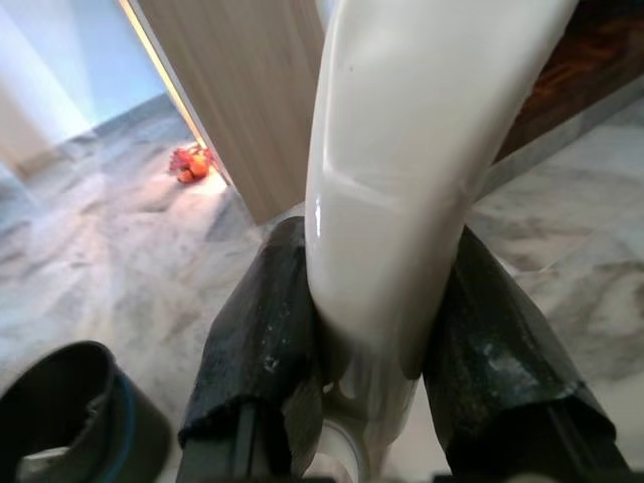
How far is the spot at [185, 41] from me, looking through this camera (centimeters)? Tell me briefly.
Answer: Along the camera's viewing axis, the spot at [185, 41] is 101.4 cm out.
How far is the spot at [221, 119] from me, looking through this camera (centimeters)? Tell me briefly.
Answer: Along the camera's viewing axis, the spot at [221, 119] is 116.0 cm out.
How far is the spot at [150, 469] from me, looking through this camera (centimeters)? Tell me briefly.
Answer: Along the camera's viewing axis, the spot at [150, 469] is 84.8 cm out.
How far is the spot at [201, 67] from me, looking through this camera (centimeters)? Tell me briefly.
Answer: Along the camera's viewing axis, the spot at [201, 67] is 106.4 cm out.
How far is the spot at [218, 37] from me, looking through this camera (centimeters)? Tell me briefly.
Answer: Along the camera's viewing axis, the spot at [218, 37] is 104.3 cm out.
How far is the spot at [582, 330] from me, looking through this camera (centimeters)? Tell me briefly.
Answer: Along the camera's viewing axis, the spot at [582, 330] is 84.4 cm out.
